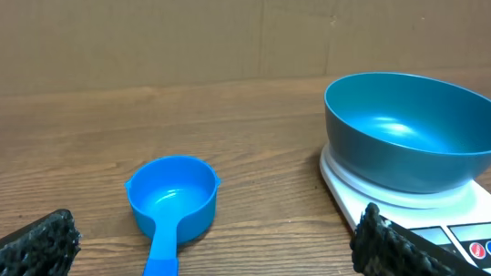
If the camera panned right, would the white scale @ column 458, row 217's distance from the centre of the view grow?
No
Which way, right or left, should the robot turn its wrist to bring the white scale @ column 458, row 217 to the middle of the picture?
Right
